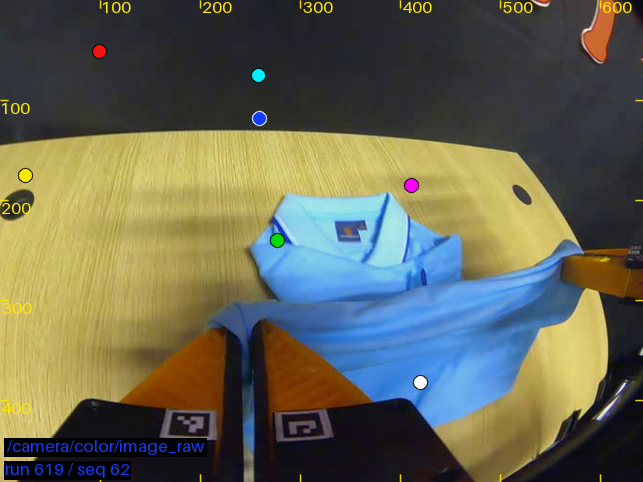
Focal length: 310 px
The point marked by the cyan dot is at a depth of 337 millimeters.
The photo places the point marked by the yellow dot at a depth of 286 millimeters.
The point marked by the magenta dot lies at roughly 447 millimeters from the camera.
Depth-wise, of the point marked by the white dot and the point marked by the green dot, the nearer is the point marked by the white dot.
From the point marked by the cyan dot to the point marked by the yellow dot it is 405 millimeters.
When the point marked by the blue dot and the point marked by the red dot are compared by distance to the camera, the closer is the point marked by the red dot.
